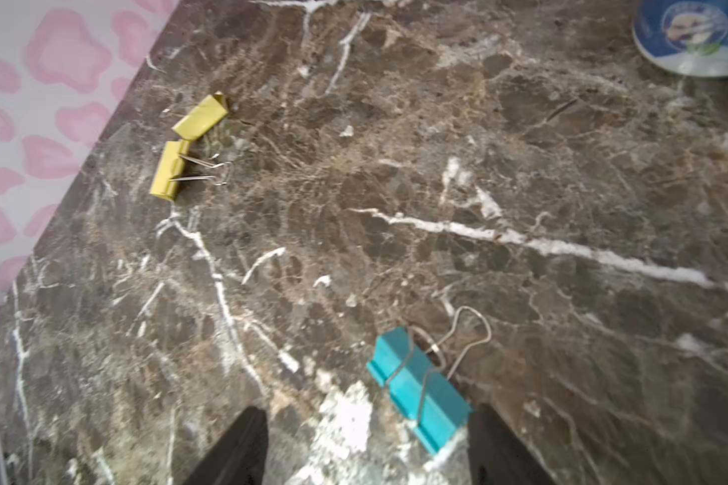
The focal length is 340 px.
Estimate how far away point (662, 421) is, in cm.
12.8
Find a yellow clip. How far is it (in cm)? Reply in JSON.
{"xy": [210, 110], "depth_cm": 31.2}
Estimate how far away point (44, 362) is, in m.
0.35
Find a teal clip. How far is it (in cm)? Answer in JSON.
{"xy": [426, 399], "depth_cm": 15.7}
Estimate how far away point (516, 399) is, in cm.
15.2
